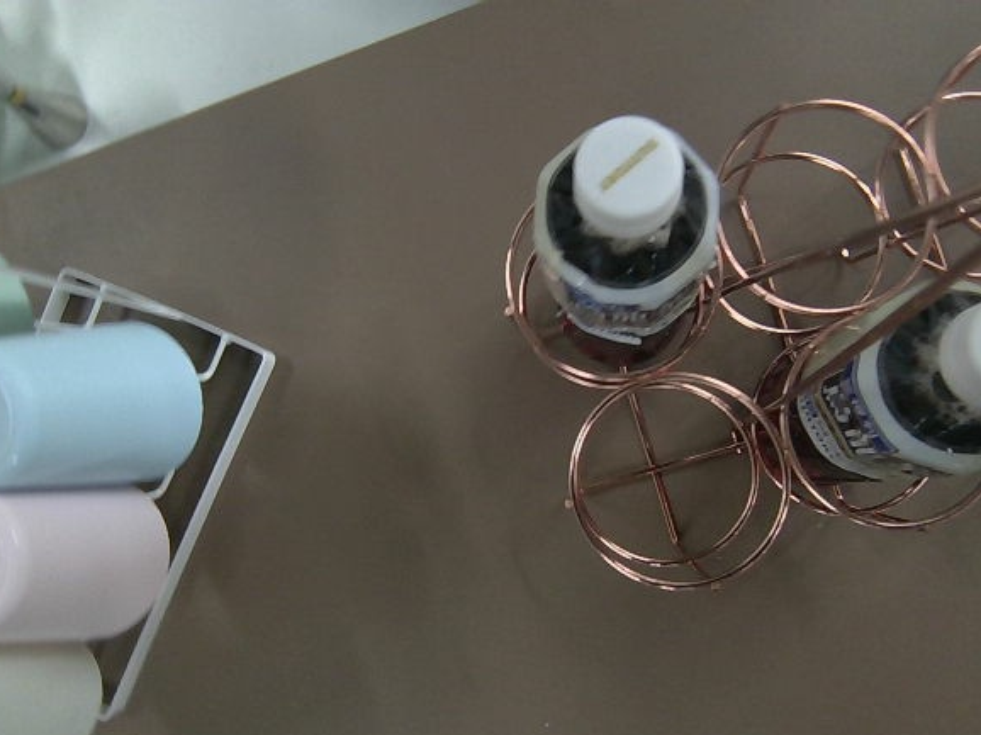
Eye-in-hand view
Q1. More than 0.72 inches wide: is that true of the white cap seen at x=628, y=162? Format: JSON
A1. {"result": true}

